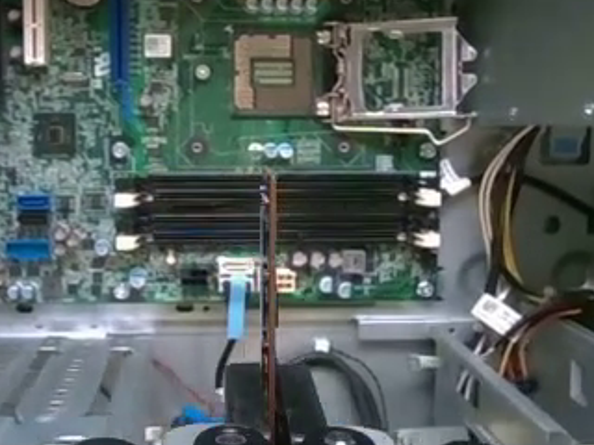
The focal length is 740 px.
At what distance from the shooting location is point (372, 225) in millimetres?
380

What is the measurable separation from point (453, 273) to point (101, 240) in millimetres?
188

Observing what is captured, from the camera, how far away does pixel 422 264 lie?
39.3 cm

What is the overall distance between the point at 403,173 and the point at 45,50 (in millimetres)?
189

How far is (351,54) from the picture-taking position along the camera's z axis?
366 millimetres

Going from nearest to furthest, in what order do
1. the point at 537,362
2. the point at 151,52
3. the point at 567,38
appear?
the point at 567,38 < the point at 151,52 < the point at 537,362

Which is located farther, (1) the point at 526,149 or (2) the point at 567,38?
(1) the point at 526,149

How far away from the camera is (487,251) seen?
0.404m

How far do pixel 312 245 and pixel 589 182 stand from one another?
0.506ft

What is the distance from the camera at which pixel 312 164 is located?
0.379m

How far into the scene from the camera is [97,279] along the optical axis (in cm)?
37.2

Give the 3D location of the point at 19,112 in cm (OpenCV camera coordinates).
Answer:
(-14.0, -5.6, 35.6)

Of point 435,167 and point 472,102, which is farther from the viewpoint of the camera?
point 435,167

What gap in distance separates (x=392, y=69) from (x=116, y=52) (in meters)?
0.139

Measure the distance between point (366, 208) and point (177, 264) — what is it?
0.101 meters

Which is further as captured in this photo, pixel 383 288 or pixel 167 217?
pixel 383 288

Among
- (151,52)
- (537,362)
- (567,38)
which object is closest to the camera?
(567,38)

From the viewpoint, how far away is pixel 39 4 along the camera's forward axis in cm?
33.5

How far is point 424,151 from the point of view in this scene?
384 mm

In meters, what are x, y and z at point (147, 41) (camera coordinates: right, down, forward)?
(-0.075, -0.091, 0.359)

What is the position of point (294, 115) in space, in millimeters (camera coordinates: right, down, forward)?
(-2, -54, 372)

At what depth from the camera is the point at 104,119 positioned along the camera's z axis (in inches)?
14.23

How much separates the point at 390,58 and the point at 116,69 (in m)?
0.138
